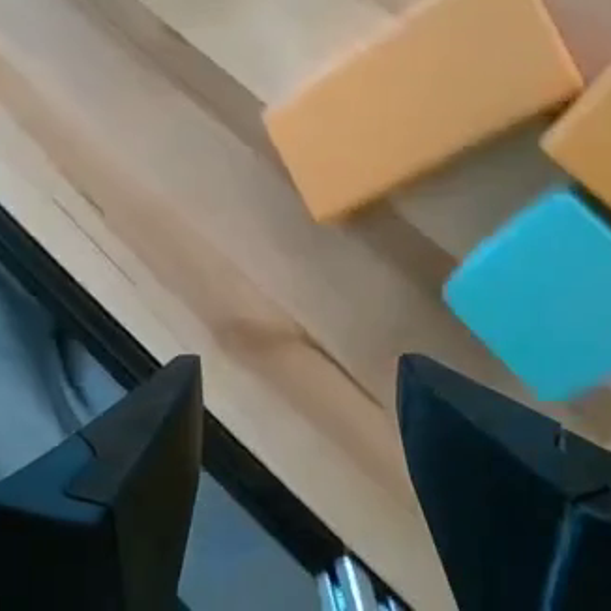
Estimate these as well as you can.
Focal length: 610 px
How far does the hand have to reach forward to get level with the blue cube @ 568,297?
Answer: 0.8 cm
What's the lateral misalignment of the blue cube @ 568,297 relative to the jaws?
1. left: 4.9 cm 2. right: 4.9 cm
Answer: 2. right: 4.9 cm
